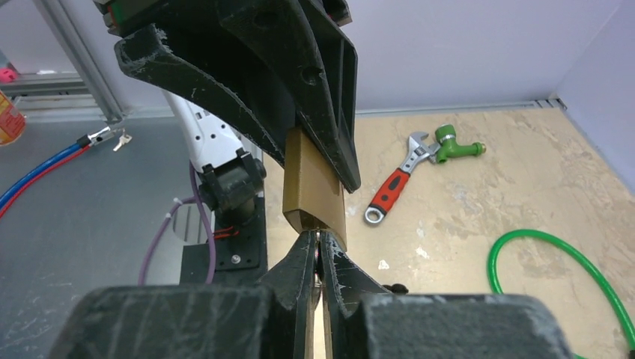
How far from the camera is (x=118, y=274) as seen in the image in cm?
47.5

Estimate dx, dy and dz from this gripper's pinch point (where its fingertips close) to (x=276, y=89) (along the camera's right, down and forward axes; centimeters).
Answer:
(-2.0, -7.0, 0.3)

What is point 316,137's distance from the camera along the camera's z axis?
0.500ft

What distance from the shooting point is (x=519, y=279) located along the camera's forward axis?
509mm

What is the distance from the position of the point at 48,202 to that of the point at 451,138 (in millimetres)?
738

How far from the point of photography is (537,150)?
682 millimetres

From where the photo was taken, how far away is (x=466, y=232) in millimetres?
554

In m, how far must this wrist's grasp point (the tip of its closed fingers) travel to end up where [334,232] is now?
0.012

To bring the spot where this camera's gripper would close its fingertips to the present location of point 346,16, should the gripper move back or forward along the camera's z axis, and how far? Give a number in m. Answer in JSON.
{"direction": "forward", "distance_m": 0.019}

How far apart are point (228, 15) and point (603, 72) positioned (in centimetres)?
89.7

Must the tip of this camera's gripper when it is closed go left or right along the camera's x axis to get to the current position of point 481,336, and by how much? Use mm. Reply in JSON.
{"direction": "right", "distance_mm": 17}

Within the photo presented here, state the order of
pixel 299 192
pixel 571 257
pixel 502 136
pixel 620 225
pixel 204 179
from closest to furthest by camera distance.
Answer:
pixel 299 192 < pixel 204 179 < pixel 571 257 < pixel 620 225 < pixel 502 136

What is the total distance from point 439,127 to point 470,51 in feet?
0.637

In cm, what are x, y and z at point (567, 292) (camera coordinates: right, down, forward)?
(38.1, 16.9, 50.1)

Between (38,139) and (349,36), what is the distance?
0.633 metres

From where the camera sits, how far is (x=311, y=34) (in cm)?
11.2

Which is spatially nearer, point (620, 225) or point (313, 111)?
point (313, 111)

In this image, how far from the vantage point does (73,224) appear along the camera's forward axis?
52.0 centimetres

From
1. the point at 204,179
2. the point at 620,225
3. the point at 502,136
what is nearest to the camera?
the point at 204,179

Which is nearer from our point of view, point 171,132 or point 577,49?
point 171,132

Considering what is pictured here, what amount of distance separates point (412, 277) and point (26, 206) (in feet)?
2.103

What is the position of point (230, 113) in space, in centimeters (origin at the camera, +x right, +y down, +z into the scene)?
(-4.1, -3.1, 14.3)

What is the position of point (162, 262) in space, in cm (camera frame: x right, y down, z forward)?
(-24.4, 11.9, 49.0)

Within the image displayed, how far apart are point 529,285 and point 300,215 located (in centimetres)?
51.7

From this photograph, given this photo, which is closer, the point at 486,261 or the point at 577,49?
the point at 486,261

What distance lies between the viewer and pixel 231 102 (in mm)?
138

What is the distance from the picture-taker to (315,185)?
0.149 m
